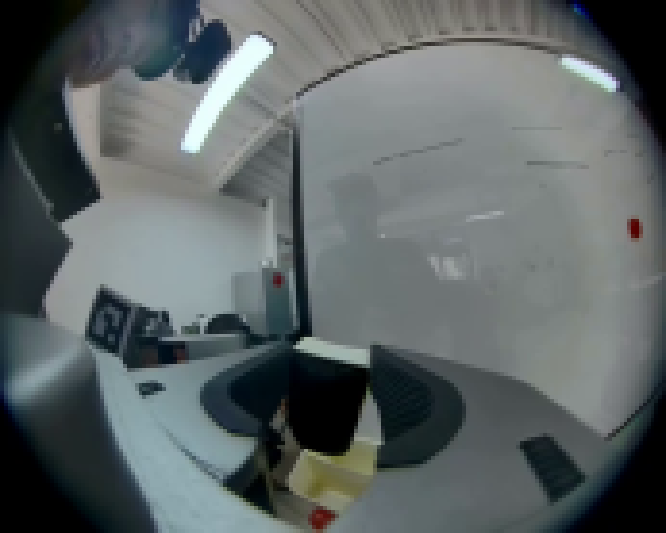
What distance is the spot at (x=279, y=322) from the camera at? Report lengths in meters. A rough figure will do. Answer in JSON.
{"estimate_m": 2.1}
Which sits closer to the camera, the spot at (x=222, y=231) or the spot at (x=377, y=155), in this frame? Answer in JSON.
{"estimate": "spot at (x=377, y=155)"}
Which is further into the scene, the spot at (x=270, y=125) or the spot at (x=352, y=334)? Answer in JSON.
{"estimate": "spot at (x=270, y=125)"}
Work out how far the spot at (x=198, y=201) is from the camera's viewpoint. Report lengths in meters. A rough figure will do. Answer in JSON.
{"estimate_m": 1.9}
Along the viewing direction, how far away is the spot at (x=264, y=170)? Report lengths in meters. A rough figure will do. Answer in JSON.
{"estimate_m": 2.3}
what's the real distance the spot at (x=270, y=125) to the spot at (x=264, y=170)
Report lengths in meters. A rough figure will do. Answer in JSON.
{"estimate_m": 1.0}
